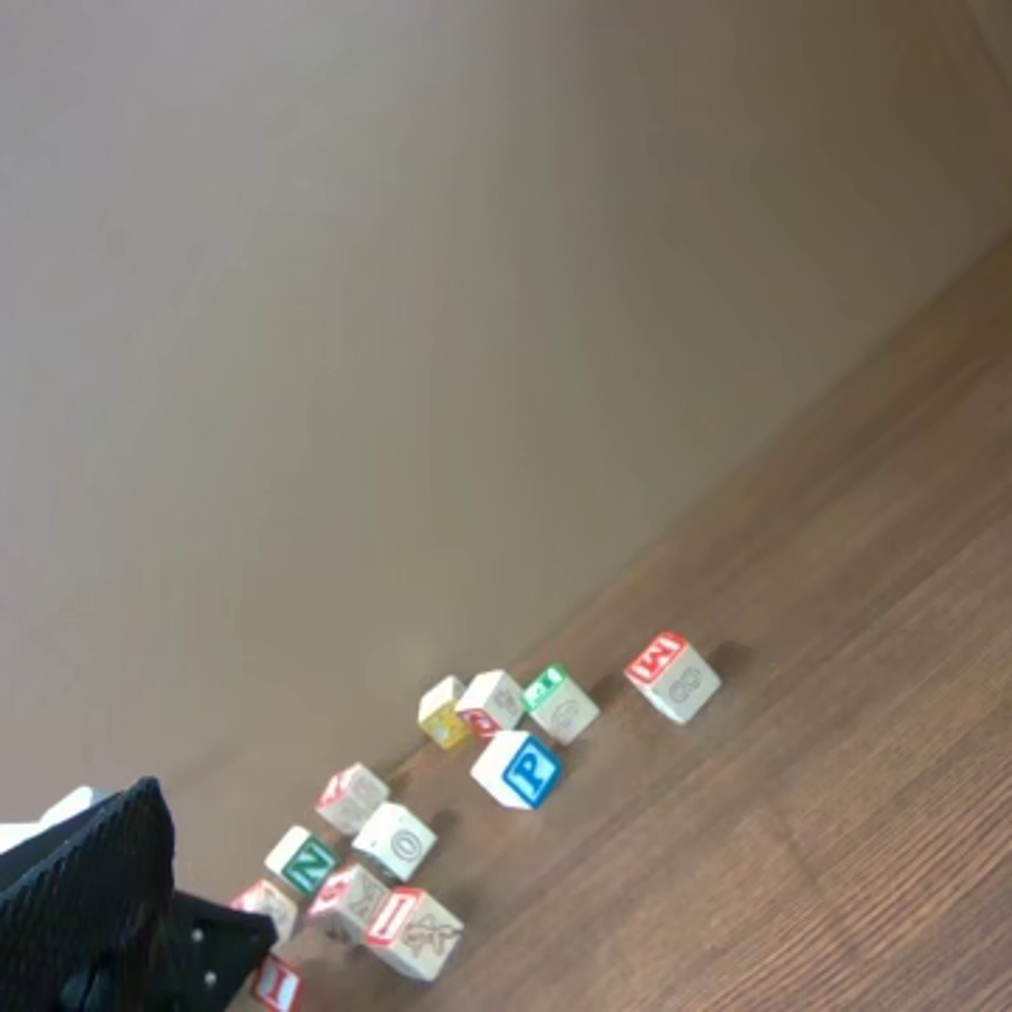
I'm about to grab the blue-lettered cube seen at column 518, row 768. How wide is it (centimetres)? 3.9 cm
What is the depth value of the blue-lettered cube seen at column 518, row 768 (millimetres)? 489 mm
